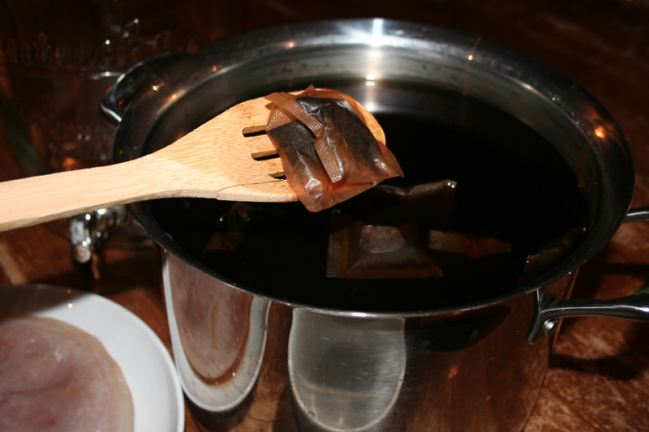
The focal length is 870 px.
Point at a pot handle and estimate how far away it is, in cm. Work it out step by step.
Location: (134, 84)
Opposite edges: (102, 113), (183, 51)
Size in pixels = √((183 − 102)² + (113 − 51)²) = 102 px
Real size ≈ 5.5 cm
Depth = focal length × real size / size in pixels = 870 × 5.5 / 102 = 46.9 cm
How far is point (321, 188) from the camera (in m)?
0.426
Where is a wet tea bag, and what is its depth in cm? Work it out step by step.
Location: (326, 147)
Opposite edges: (271, 94), (368, 188)
Size in pixels = √((368 − 271)² + (188 − 94)²) = 135 px
Real size ≈ 6.8 cm
Depth = focal length × real size / size in pixels = 870 × 6.8 / 135 = 43.8 cm
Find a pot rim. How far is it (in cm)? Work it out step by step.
Location: (406, 38)
Opposite edges: (138, 95), (629, 156)
Size in pixels = √((629 − 138)² + (156 − 95)²) = 495 px
Real size ≈ 27.9 cm
Depth = focal length × real size / size in pixels = 870 × 27.9 / 495 = 49.0 cm
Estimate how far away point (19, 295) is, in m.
0.473
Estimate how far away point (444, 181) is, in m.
0.477
